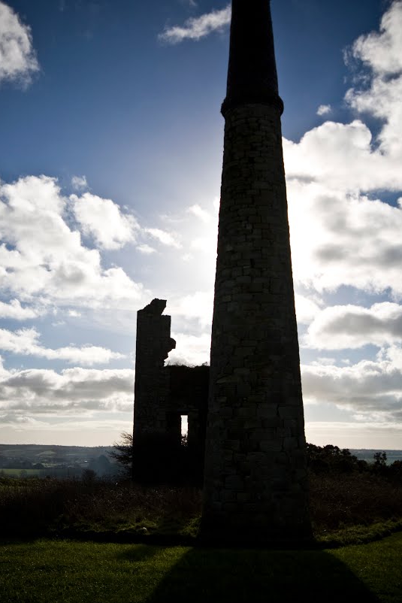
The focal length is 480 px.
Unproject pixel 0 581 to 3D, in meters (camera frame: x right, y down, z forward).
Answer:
(-2.92, 4.08, 6.97)

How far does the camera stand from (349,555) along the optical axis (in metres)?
8.67

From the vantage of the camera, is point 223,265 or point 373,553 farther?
point 223,265

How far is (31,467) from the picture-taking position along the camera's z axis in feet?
236

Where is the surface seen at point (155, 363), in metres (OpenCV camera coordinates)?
(-2.07, 2.81, 21.69)

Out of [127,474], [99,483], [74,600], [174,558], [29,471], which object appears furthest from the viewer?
[29,471]

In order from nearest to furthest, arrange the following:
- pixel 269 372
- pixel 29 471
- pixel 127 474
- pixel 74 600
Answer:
1. pixel 74 600
2. pixel 269 372
3. pixel 127 474
4. pixel 29 471

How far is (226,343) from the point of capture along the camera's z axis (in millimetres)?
10560

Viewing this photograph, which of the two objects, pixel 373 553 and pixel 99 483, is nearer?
pixel 373 553

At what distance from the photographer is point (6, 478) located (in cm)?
2597

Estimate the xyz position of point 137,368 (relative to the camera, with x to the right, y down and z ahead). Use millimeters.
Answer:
(-2863, 3051, 21710)

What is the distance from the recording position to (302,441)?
10360mm

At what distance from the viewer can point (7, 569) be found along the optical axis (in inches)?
298

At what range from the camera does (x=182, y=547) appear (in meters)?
9.22

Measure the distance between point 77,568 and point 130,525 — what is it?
9.91 feet

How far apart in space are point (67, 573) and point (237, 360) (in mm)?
5024

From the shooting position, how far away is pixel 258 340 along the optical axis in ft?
34.0

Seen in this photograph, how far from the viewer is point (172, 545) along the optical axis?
31.3 feet

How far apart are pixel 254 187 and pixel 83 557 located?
8.29 metres

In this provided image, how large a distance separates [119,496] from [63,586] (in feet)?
20.2

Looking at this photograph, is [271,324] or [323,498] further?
[323,498]

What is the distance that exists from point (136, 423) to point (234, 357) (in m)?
12.1

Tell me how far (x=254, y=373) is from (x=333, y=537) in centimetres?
366
